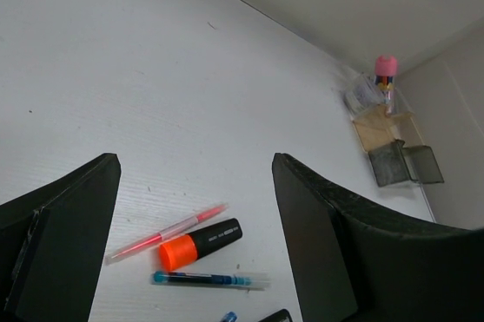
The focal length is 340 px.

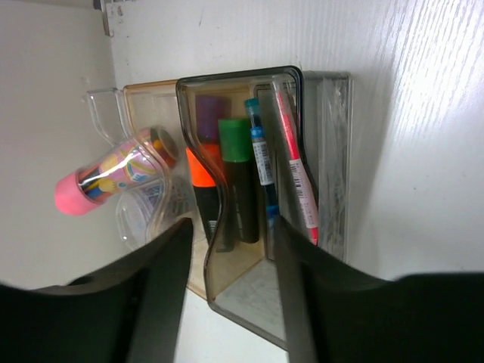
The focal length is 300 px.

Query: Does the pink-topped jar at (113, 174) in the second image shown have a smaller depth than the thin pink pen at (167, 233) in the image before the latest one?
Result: yes
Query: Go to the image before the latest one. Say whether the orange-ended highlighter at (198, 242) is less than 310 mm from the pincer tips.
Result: yes
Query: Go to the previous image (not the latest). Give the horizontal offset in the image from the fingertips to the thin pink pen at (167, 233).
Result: left 34 mm
